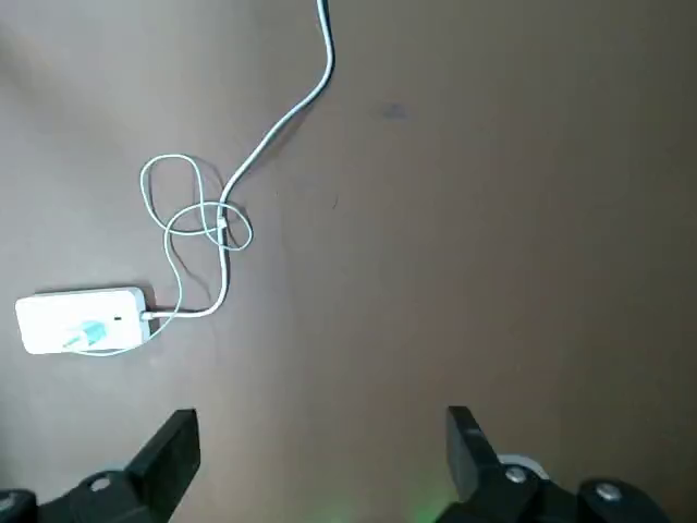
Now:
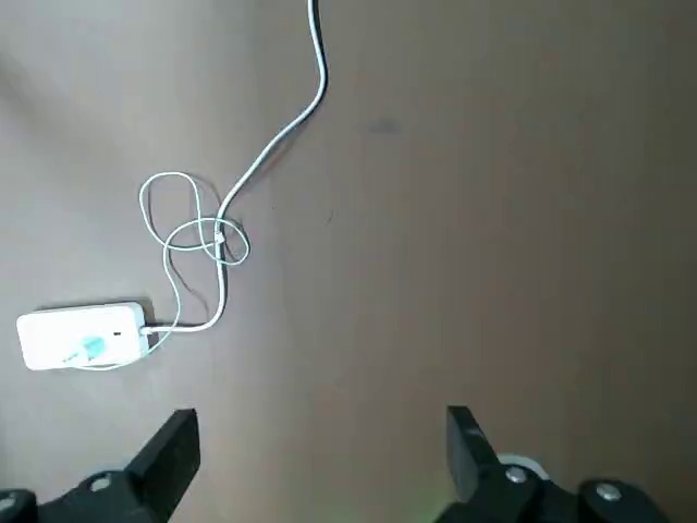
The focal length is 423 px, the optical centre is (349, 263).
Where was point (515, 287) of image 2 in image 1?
[521, 276]
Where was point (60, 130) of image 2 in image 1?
[58, 109]
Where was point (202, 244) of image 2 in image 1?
[204, 229]
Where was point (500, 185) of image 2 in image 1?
[509, 173]
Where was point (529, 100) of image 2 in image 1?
[541, 86]
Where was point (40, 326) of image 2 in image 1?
[40, 310]
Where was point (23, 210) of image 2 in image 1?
[20, 192]
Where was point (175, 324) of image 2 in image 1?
[177, 309]
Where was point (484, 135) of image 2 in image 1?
[493, 121]
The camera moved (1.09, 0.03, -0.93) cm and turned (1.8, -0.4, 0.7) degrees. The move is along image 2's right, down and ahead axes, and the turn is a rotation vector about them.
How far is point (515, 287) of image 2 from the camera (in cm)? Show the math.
Same point in image 1: (521, 276)
Lens distortion: small
With the camera's turn undone = (521, 276) rotated by (-1.8, 0.4, -0.7) degrees = (525, 287)
Shift in x = 525 - 515 = 10 px
Pixels from centre = 525 - 349 = 176 px
Depth = (focal length * move right - pixels from centre * move ahead) / shift = (423 * 1.09 - 176 * (-0.93)) / 10 = (461.07 - (-163.68)) / 10 = 624.75 / 10 = 62.5 cm
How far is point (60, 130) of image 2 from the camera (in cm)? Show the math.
Same point in image 1: (58, 109)
Lens distortion: small
With the camera's turn undone = (58, 109) rotated by (-1.8, 0.4, -0.7) degrees = (64, 128)
Shift in x = 64 - 60 = 4 px, too small to triangulate
Depth by eye: about 61.5 cm
